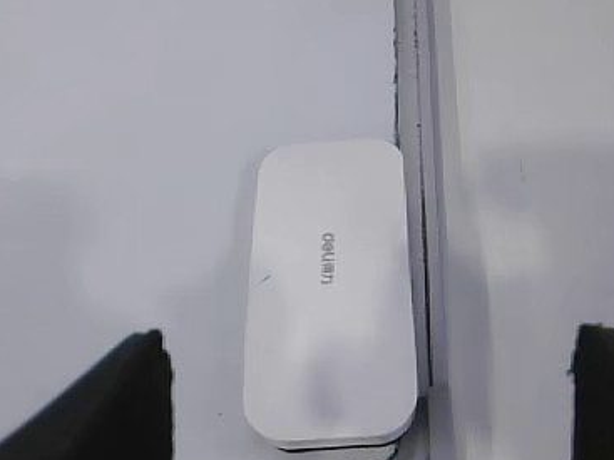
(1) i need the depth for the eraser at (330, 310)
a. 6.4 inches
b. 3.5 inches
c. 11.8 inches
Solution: c
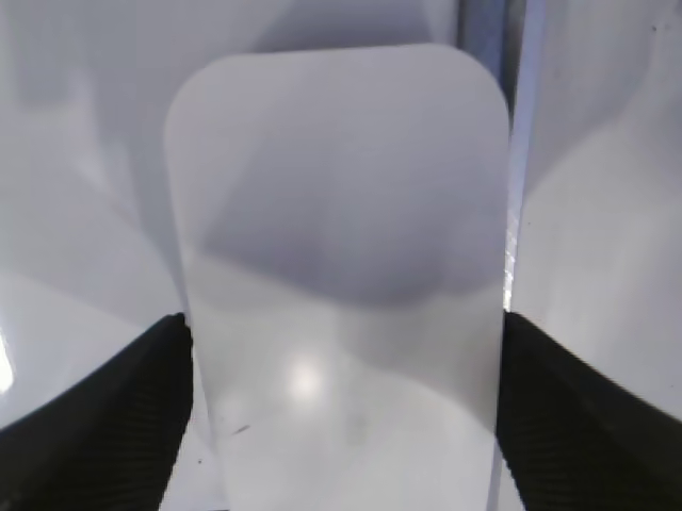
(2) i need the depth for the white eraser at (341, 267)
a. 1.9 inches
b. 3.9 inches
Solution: b
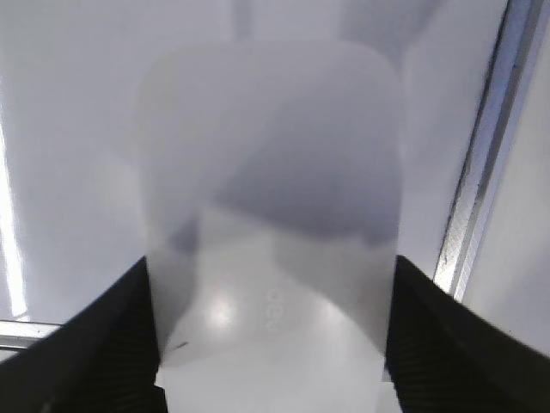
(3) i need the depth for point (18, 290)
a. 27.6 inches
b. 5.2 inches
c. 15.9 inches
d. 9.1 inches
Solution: d
